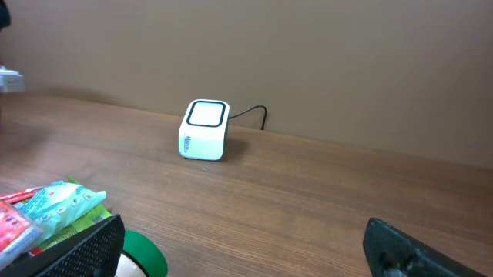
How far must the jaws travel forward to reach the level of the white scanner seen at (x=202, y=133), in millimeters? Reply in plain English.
The gripper's remaining advance to be level with the white scanner seen at (x=202, y=133) is 368 mm.
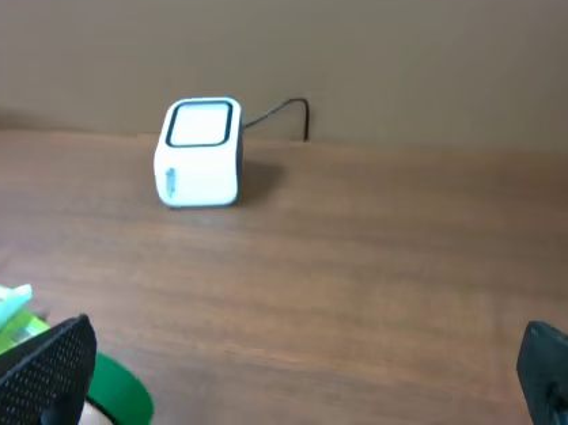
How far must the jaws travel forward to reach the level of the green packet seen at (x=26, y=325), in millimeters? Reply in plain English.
The gripper's remaining advance to be level with the green packet seen at (x=26, y=325) is 182 mm.
